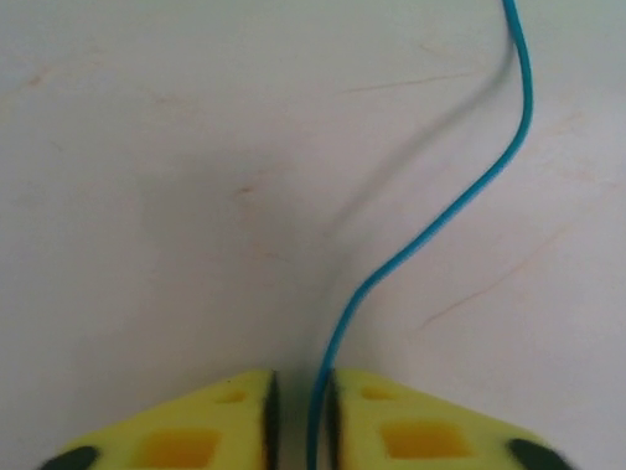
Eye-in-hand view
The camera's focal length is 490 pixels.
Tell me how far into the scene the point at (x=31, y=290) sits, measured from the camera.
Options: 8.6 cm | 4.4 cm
8.6 cm
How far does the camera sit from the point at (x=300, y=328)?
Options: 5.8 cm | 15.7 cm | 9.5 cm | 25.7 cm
9.5 cm
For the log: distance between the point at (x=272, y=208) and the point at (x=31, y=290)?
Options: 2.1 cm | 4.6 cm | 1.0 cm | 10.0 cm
4.6 cm
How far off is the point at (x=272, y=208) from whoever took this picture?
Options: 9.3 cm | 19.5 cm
9.3 cm
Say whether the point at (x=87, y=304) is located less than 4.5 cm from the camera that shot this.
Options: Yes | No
No
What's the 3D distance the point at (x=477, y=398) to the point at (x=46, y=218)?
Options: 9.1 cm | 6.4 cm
9.1 cm
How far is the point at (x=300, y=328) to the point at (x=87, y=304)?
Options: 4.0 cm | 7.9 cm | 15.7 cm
4.0 cm
